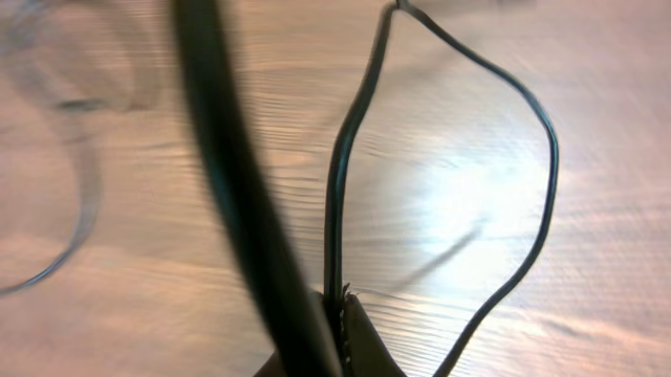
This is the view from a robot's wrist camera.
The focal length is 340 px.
The depth of the spot at (x=91, y=129) is 36.8 centimetres.
Seen from the camera, the spot at (x=424, y=322) lies at a depth of 29.7 centimetres.
The spot at (x=178, y=250) has a depth from the camera of 34.0 centimetres.
From where the picture was taken, the spot at (x=231, y=317) is about 32.6 centimetres away.
The spot at (x=584, y=74) has a depth from the camera of 29.2 centimetres.
The spot at (x=515, y=162) has a depth from the camera of 29.5 centimetres.
